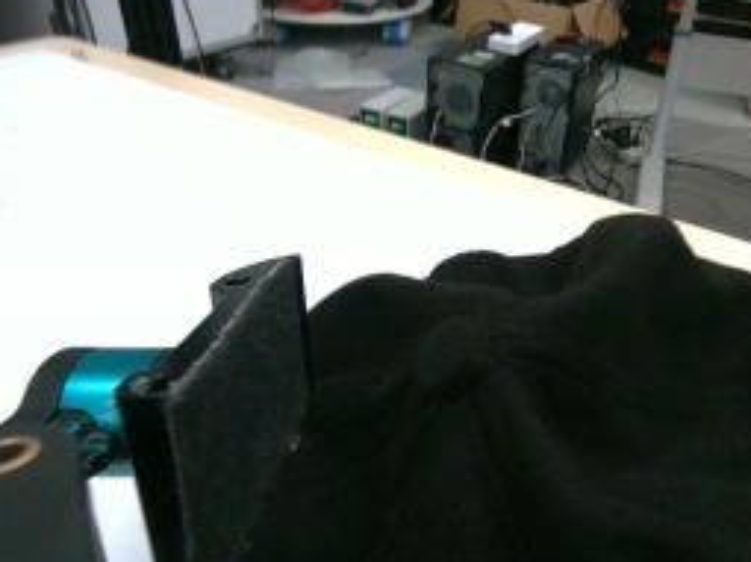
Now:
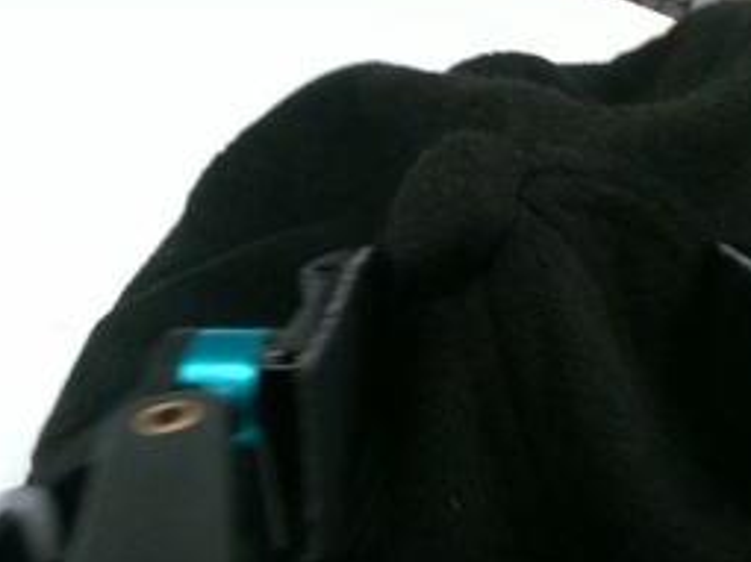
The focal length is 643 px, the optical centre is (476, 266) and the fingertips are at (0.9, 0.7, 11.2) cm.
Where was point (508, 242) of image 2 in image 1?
[484, 373]
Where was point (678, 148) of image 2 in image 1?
[571, 319]
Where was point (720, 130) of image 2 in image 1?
[594, 307]
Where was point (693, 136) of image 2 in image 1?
[579, 312]
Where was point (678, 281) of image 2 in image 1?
[578, 388]
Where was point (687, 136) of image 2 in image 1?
[576, 312]
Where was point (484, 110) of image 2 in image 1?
[464, 303]
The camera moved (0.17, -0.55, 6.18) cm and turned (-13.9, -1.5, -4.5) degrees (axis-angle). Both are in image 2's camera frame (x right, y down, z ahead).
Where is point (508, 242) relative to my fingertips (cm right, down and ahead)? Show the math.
In image 1: (484, 373)
Lens distortion: small, but there's too little parallax to triangulate reliably
Estimated depth ≈ 9.4 cm
Right of the camera = (x - centre x) × depth / focal length = (508 - 476) × 9.4 / 643 = 0.5 cm
Down from the camera = (y - centre y) × depth / focal length = (242 - 266) × 9.4 / 643 = -0.4 cm
From the fingertips = (right, down, depth) - fingertips = (0.5, -0.4, 9.4) - (0.9, 0.7, 11.2) = (-0.4, -1.1, -1.8) cm
Between the fingers? maybe
